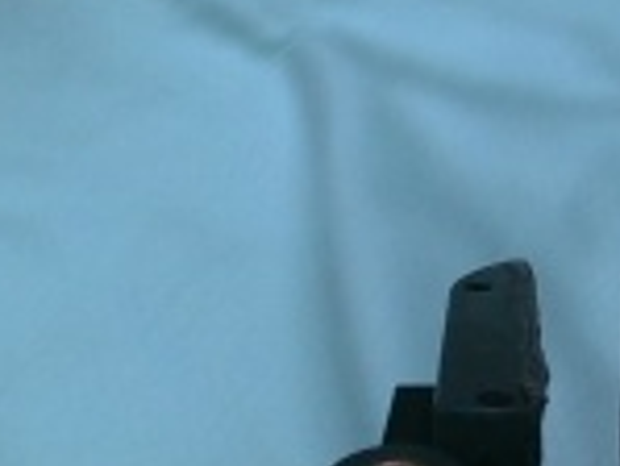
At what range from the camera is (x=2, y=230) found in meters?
0.20

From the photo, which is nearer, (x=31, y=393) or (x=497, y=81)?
(x=31, y=393)

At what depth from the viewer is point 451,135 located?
0.20 m

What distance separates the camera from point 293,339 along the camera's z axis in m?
0.17

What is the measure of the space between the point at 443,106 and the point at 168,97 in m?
0.06

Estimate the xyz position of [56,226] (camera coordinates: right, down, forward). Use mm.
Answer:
(-50, -1, 199)

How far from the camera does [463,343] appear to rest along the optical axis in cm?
8.7

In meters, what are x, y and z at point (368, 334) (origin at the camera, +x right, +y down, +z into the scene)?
(0.011, 0.019, 0.169)

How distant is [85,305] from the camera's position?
18.5 cm

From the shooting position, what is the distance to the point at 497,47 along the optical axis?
0.692 ft

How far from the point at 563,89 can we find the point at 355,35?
0.170ft

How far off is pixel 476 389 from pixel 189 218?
12.3cm

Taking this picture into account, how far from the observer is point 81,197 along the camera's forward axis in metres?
0.20

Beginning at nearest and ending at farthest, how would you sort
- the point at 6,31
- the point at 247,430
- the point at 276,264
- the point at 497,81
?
the point at 247,430
the point at 276,264
the point at 497,81
the point at 6,31

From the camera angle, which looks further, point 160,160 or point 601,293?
point 160,160

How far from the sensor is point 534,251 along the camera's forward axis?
174 mm

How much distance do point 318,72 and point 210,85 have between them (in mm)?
24

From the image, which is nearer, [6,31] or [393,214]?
[393,214]

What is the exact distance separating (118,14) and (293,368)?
0.11m

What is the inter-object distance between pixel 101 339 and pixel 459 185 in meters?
0.08

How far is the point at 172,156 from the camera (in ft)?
0.68

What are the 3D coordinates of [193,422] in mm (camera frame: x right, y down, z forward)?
(-20, 34, 165)

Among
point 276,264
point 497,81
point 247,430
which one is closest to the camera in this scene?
point 247,430
